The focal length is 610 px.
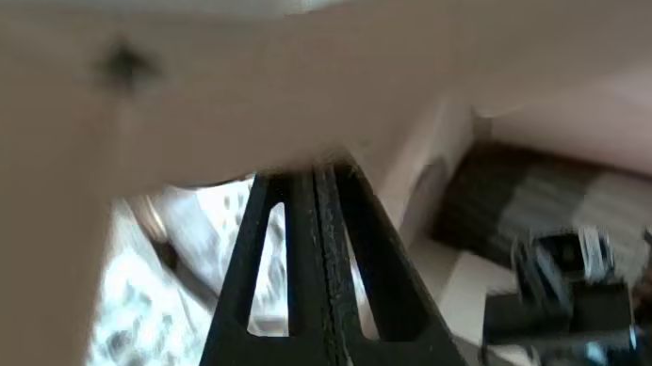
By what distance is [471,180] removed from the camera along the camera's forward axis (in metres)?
1.178

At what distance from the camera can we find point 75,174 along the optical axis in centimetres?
16.7

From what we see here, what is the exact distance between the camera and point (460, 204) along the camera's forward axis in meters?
1.152

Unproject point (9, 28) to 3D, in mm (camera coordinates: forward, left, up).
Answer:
(170, 93, 46)

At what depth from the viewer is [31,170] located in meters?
0.172

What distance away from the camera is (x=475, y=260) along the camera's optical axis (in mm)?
1053

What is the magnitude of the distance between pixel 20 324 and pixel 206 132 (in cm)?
9.3

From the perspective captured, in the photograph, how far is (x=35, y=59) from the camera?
0.166m

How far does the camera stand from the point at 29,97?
168mm

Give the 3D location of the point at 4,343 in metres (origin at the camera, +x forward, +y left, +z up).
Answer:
(0.186, 0.104, -0.052)

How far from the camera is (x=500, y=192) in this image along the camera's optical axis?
115.9 cm

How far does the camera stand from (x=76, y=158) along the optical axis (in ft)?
0.544

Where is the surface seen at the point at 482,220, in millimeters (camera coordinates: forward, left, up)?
(1133, -274, -68)
